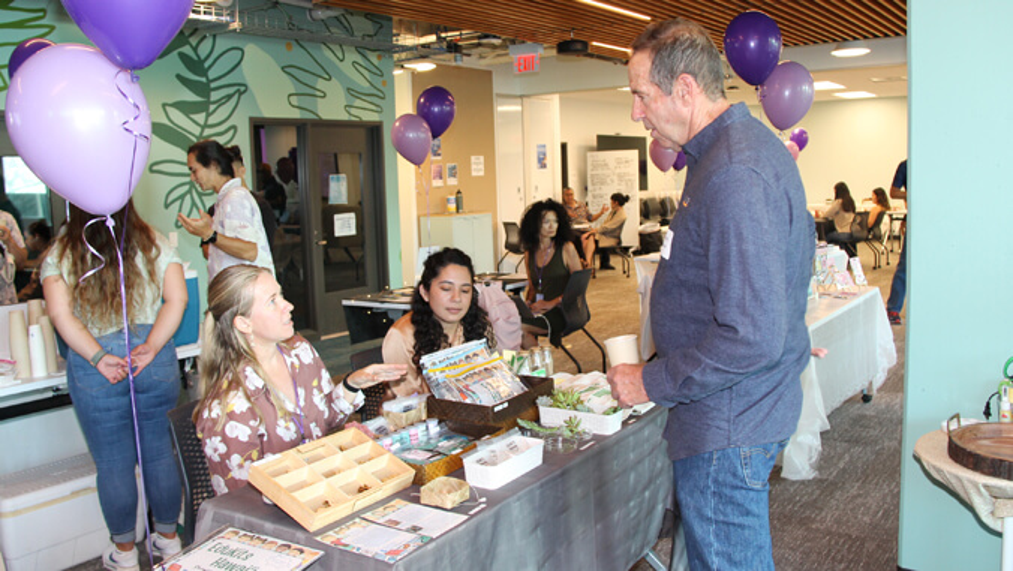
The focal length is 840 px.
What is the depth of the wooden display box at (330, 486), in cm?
197.0
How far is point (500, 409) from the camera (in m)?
2.37
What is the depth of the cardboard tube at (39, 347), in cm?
349.0
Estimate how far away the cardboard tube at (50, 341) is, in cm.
358.0
